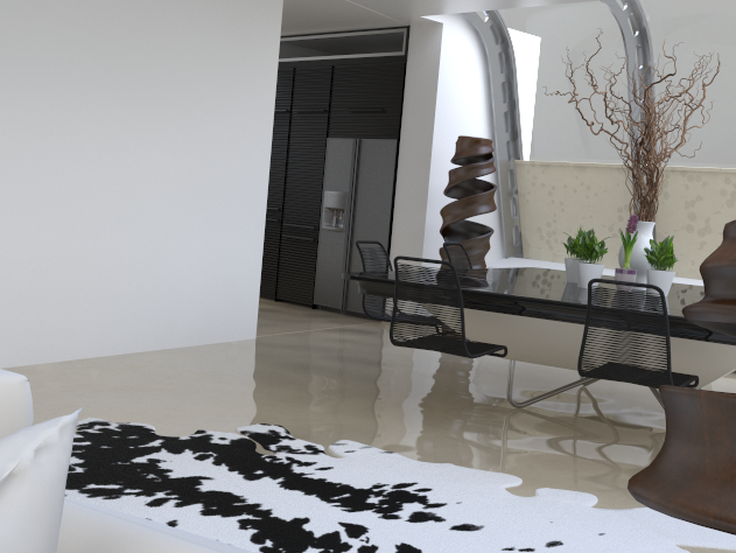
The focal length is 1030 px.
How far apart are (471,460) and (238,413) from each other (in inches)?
51.4

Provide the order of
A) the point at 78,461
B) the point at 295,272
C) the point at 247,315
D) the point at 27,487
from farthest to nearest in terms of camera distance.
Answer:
the point at 295,272
the point at 247,315
the point at 78,461
the point at 27,487

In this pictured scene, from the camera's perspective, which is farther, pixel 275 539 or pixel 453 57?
pixel 453 57

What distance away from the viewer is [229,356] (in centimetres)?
730

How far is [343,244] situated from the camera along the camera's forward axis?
10.6 m

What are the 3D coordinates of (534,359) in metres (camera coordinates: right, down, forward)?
(0.96, 0.48, 5.99)

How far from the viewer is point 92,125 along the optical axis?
6.52m

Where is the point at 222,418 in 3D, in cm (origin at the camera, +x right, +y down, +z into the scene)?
(-75, 73, 531)

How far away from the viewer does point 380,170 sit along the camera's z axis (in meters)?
10.2

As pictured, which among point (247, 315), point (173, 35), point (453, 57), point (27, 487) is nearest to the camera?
point (27, 487)

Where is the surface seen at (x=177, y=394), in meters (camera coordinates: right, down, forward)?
(-1.07, 0.66, 5.80)

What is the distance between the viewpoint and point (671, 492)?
5.05ft

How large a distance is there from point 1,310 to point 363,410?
2.21 m

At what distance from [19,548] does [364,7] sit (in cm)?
890

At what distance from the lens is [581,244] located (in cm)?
627

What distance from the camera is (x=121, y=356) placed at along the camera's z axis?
6907 mm

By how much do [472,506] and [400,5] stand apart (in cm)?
589

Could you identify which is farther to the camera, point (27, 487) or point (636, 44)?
point (636, 44)

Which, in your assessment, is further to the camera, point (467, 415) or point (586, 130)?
point (586, 130)

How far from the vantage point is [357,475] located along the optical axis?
4.39m

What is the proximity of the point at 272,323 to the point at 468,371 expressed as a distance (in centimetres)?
241

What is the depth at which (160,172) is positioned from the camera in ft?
23.3

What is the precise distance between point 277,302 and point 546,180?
316cm
